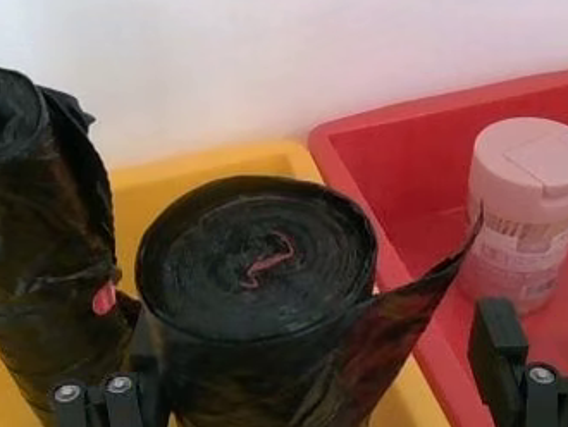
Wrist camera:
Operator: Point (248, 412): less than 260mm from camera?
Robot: yes
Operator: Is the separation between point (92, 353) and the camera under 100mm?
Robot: no
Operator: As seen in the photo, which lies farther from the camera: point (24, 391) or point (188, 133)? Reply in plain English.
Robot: That would be point (188, 133).
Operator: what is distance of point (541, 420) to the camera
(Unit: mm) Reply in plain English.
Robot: Its depth is about 139mm.
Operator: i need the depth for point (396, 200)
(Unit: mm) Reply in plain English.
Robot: Point (396, 200) sits about 372mm away.
